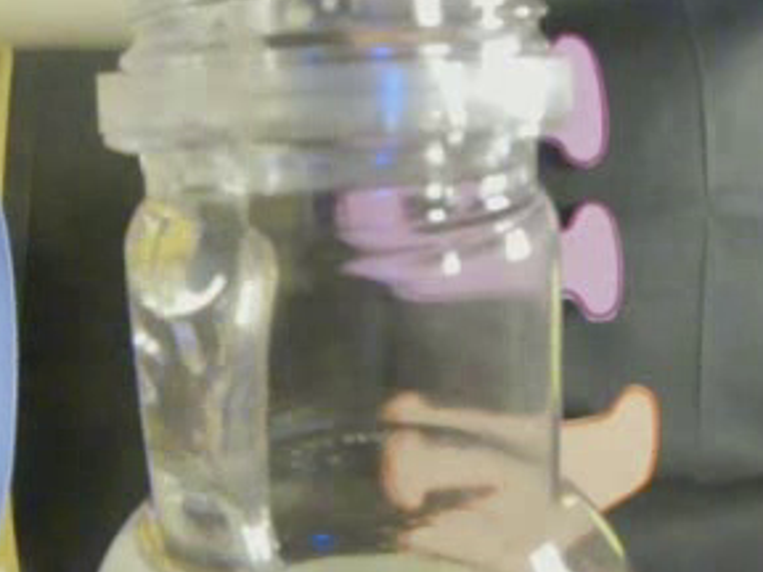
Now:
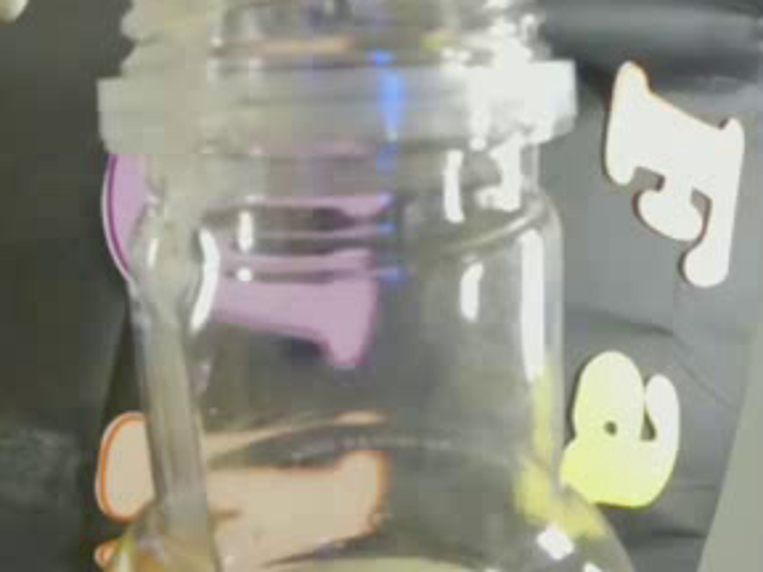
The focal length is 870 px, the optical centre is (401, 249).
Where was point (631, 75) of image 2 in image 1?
out of view
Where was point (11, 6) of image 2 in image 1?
hidden
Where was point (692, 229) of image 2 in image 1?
out of view
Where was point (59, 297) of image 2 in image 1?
hidden
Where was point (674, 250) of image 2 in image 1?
out of view
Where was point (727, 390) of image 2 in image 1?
out of view
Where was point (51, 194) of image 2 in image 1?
hidden
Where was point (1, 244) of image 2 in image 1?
hidden
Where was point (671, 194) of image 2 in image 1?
out of view
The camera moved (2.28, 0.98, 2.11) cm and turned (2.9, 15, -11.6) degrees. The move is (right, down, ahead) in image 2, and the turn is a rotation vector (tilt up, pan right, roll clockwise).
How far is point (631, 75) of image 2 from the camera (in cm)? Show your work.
In image 1: out of view, so can't triangulate
Depth ~ 123.0 cm
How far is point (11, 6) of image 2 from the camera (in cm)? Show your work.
In image 1: hidden, so can't triangulate
Depth ~ 32.7 cm
